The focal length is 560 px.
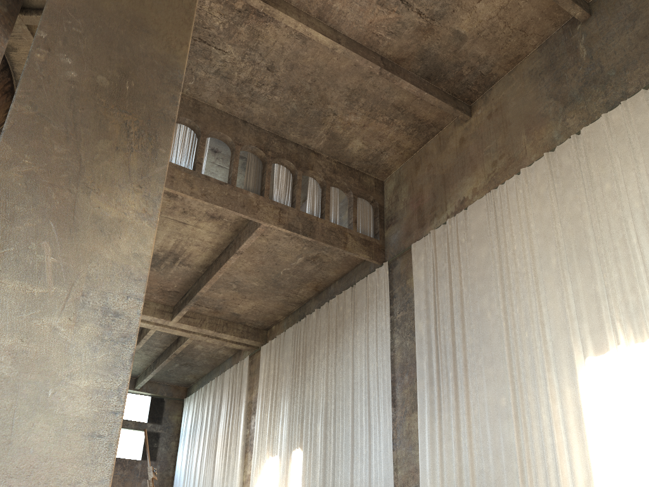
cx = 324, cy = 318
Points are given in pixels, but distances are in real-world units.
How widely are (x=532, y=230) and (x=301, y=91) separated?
6385mm

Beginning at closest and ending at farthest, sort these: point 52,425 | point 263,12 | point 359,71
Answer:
point 52,425 < point 263,12 < point 359,71

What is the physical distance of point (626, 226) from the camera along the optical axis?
8876 mm

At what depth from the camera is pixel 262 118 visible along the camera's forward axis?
14070 mm

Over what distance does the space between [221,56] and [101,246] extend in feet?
33.2

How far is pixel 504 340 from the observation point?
1045cm

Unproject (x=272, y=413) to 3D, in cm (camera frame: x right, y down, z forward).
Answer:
(-171, 311, 1839)

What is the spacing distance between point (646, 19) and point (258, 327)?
1474 centimetres

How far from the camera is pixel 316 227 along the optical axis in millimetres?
14191

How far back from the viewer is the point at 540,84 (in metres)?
11.6

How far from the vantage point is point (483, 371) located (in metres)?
10.8

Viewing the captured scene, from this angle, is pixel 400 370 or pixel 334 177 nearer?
pixel 400 370

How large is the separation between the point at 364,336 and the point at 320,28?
7309mm

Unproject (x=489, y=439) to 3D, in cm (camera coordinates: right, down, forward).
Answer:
(304, 221, 1026)

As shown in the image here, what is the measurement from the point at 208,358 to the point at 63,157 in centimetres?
2065

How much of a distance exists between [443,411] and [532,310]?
279 cm

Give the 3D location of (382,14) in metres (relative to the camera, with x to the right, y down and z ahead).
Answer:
(1.18, -6.19, 11.32)

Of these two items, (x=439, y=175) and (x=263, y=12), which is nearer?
(x=263, y=12)

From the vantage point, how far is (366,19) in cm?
1144

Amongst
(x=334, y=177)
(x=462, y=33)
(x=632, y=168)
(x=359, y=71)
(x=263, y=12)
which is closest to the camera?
(x=632, y=168)

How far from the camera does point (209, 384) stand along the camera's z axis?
2482 cm

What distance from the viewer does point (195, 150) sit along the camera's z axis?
13.4m

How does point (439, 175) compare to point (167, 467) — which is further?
point (167, 467)
